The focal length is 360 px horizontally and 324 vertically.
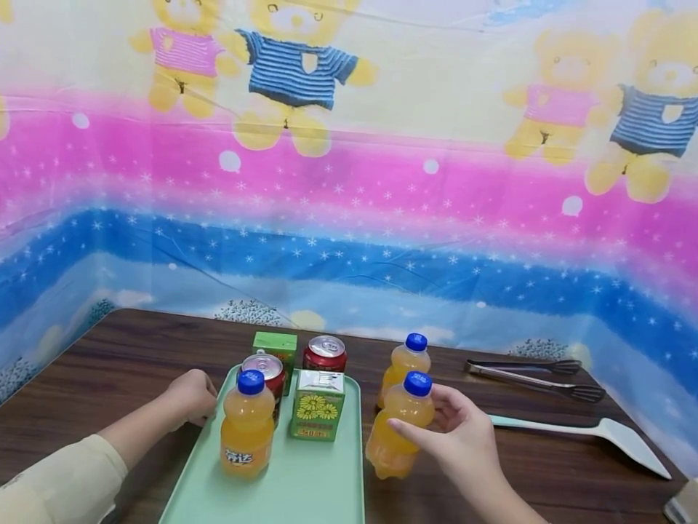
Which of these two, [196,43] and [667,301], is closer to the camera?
[196,43]

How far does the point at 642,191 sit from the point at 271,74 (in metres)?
0.703

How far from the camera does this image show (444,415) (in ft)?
1.441

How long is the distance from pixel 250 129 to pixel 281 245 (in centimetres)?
23.9

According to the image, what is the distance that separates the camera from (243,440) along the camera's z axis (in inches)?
15.96

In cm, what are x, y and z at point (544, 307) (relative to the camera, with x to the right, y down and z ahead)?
(40.2, 10.5, 77.6)

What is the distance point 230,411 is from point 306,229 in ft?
1.320

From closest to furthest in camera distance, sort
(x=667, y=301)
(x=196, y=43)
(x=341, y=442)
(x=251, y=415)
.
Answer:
1. (x=251, y=415)
2. (x=341, y=442)
3. (x=196, y=43)
4. (x=667, y=301)

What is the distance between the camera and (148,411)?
37.7 centimetres

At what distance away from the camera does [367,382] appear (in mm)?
654

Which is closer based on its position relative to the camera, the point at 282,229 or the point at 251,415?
the point at 251,415

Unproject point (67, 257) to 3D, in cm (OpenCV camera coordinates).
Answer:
(-49.0, -0.9, 60.4)

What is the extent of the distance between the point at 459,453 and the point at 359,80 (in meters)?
0.622

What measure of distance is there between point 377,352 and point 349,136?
462 millimetres

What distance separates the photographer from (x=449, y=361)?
2.463ft

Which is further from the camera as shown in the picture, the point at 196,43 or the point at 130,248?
the point at 130,248

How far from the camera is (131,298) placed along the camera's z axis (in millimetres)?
718

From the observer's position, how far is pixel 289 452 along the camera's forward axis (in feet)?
1.593

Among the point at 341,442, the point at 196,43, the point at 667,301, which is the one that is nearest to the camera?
the point at 341,442

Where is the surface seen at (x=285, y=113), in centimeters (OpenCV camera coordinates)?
(-11.0, -28.4, 62.3)

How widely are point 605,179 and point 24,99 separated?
945mm

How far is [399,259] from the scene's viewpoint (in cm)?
73.7

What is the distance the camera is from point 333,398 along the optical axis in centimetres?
47.6
